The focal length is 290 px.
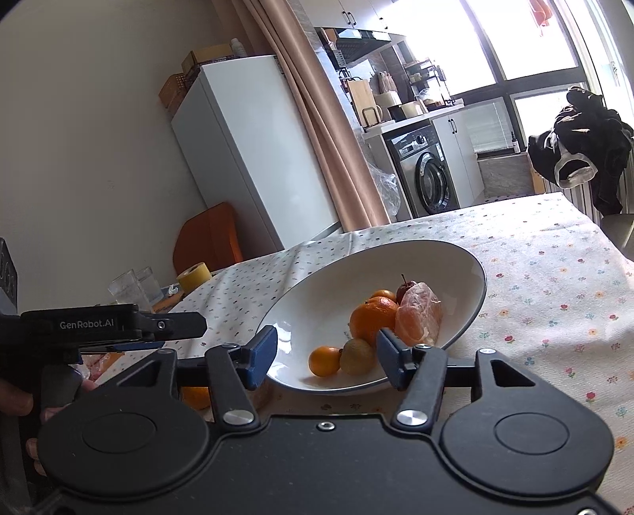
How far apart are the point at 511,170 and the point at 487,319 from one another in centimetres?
259.7

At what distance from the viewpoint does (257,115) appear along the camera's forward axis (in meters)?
1.072

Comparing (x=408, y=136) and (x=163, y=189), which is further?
(x=408, y=136)

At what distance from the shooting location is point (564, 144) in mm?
720

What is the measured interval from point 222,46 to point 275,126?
0.526m

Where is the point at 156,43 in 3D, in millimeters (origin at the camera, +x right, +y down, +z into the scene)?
(-1014, -1304, 1181)

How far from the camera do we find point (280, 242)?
1.156m

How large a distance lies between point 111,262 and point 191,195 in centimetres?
54.8

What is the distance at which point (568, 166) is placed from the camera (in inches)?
28.84

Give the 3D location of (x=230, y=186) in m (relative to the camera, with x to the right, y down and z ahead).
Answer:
(-0.411, -0.322, 1.194)

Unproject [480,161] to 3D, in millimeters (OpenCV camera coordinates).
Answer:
(1408, -915, 2330)

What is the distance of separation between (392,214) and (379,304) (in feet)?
4.563

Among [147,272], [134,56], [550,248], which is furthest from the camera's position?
[134,56]

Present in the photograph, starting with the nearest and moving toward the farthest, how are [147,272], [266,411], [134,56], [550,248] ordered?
[266,411], [550,248], [147,272], [134,56]

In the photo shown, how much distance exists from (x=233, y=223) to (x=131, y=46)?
4.354 ft

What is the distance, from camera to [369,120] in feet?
5.381

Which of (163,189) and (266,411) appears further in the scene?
(163,189)

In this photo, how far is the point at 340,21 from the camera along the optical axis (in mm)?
1514

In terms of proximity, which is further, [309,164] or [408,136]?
[408,136]

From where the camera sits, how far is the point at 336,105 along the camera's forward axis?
1.227m

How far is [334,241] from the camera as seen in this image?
559mm

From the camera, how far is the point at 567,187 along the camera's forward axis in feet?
2.533

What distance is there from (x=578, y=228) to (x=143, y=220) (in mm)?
1579
